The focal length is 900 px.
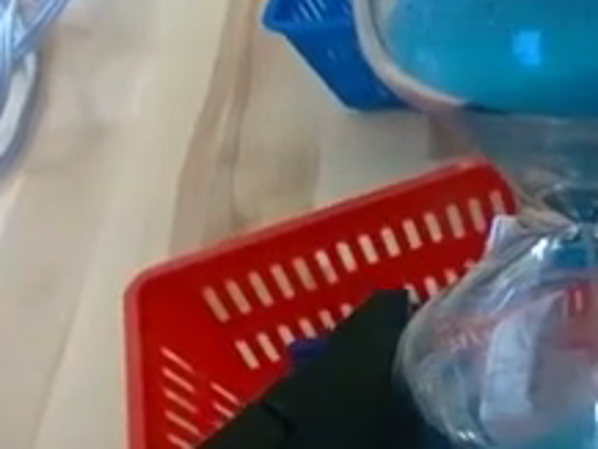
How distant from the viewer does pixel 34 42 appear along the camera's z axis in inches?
18.36

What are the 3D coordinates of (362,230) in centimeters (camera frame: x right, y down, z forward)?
(2.0, 0.2, 27.2)

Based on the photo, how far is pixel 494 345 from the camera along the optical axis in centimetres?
7.7

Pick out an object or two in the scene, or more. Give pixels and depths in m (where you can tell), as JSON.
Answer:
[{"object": "red tray", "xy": [315, 320]}, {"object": "blue sand timer", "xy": [588, 31], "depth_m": 0.066}]

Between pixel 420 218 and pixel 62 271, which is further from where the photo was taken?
pixel 62 271

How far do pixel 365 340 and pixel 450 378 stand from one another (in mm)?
14

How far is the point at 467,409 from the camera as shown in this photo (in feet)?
0.245

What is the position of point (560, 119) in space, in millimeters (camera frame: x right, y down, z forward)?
(21, -8, 69)

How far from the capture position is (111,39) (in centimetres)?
45.9

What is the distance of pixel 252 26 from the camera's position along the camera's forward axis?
17.04 inches

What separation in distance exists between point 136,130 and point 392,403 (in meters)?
0.346

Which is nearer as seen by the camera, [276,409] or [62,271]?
[276,409]

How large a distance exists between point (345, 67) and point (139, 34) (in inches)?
5.90

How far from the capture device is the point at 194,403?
0.898 ft

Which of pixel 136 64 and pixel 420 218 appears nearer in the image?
pixel 420 218

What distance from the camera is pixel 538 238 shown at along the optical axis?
0.079 metres

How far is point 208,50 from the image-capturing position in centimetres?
43.2

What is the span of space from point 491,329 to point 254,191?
291mm
